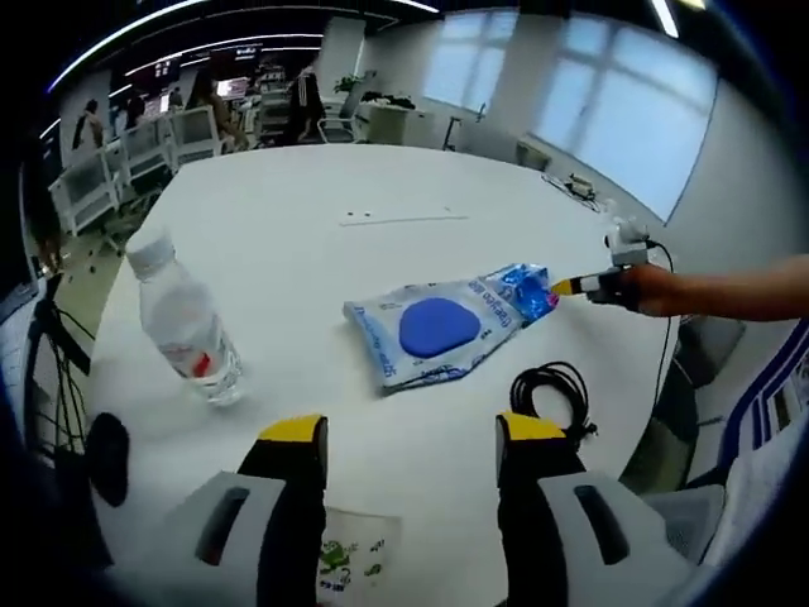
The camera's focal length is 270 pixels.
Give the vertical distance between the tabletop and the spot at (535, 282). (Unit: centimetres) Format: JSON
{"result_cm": 2}

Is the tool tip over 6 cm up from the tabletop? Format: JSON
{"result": true}

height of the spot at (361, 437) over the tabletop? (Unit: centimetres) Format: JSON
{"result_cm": 0}

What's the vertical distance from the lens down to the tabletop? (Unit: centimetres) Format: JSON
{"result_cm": 24}

